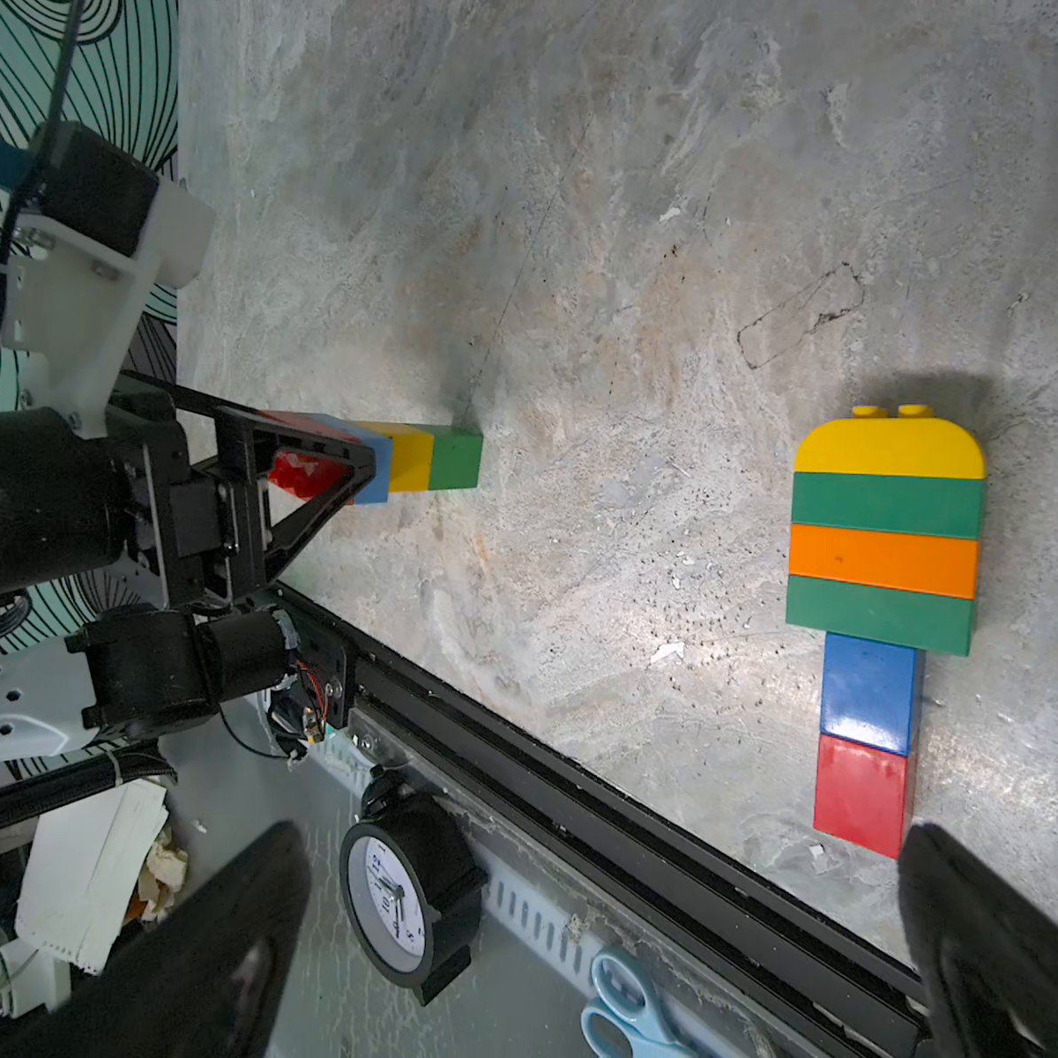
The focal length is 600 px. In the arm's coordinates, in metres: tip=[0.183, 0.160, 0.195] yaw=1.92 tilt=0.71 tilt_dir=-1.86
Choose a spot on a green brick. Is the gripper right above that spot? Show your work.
Green brick: at (882, 614)
Where the gripper would land: (842, 643)
Gap right in the image ≈ 0.014 m
Gap up in the image ≈ 0.013 m
Image right, in the arm's axes = (cos(yaw), sin(yaw)) = (cos(1.92), sin(1.92)) = (-0.342, 0.940)
Image up, in the arm's axes = (-sin(yaw), cos(yaw)) = (-0.940, -0.342)
Move = gap right × image right + gap up × image up = 0.014 × (-0.342, 0.940) + 0.013 × (-0.940, -0.342) = (-0.017, 0.009) m
Target = tip + move = (0.183, 0.160) + (-0.017, 0.009) = (0.166, 0.169) m
Distance to move = √((-0.017)² + 0.009²) = 0.019 m
Lined up (within 0.02 m)? 0.019 < 0.02, so yes
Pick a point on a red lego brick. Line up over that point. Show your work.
Red lego brick: at (865, 780)
Where the gripper would land: (842, 643)
Gap right in the image ≈ 0.010 m
Gap up in the image ≈ -0.048 m
Image right, in the arm's axes = (cos(yaw), sin(yaw)) = (cos(1.92), sin(1.92)) = (-0.342, 0.940)
Image up, in the arm's axes = (-sin(yaw), cos(yaw)) = (-0.940, -0.342)
Move = gap right × image right + gap up × image up = 0.010 × (-0.342, 0.940) + (-0.048) × (-0.940, -0.342) = (0.042, 0.026) m
Target = tip + move = (0.183, 0.160) + (0.042, 0.026) = (0.225, 0.186) m
Distance to move = √(0.042² + 0.026²) = 0.049 m
Lined up before the move (within 0.02 m)? 0.049 ≥ 0.02, so no
